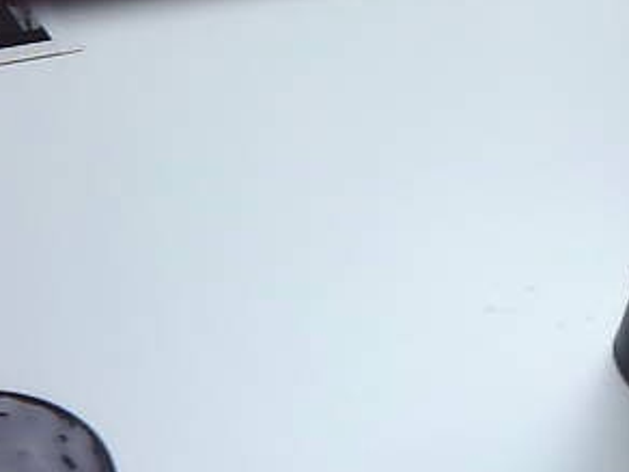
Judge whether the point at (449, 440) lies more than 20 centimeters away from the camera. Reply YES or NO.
YES.
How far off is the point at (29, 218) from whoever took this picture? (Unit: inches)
17.9
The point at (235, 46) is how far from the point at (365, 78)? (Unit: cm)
7.9
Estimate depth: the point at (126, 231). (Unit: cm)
45.2
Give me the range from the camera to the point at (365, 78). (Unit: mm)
567
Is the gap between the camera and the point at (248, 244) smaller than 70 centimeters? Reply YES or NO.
YES.
